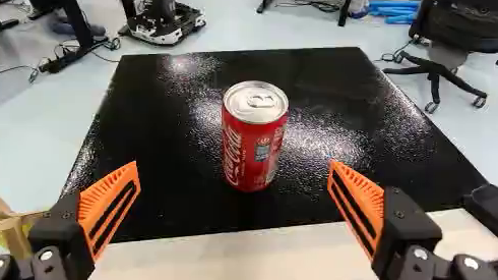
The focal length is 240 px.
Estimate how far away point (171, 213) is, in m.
0.240
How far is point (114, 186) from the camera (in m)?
0.149
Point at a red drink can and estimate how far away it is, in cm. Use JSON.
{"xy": [252, 141], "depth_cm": 20.4}
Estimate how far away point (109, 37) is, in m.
2.251
